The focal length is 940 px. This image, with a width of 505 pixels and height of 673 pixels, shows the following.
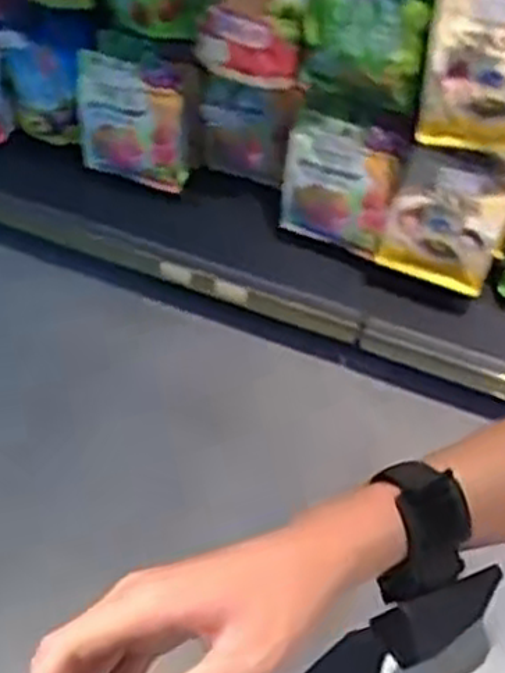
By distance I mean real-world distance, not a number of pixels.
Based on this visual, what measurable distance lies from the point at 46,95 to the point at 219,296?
1.659 feet

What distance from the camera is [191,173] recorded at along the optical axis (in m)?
1.873

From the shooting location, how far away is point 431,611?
0.476m

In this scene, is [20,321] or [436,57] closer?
[436,57]

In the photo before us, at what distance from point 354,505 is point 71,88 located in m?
1.469

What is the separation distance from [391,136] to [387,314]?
0.365 m

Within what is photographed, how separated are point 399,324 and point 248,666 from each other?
4.708 feet

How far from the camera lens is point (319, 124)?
1532 millimetres

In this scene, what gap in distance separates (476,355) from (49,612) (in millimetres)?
1019

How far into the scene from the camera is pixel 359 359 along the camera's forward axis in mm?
1802

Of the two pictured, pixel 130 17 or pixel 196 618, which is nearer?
pixel 196 618

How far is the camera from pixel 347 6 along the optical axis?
1.357 m

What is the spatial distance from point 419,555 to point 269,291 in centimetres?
138.4

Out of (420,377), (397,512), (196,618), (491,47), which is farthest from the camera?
(420,377)

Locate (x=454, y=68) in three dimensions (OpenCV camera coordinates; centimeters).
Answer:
(28.6, -38.0, 134.0)

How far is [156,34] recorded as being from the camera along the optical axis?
1592 millimetres

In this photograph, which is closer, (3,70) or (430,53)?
(430,53)

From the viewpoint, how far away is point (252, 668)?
15.39 inches

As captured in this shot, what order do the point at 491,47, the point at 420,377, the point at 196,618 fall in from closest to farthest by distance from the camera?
the point at 196,618, the point at 491,47, the point at 420,377

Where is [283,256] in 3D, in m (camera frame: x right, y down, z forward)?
(0.060, -0.158, 1.863)

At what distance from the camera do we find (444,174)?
1524mm

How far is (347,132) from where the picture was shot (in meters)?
1.530

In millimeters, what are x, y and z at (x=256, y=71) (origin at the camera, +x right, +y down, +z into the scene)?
(7, -439, 1556)
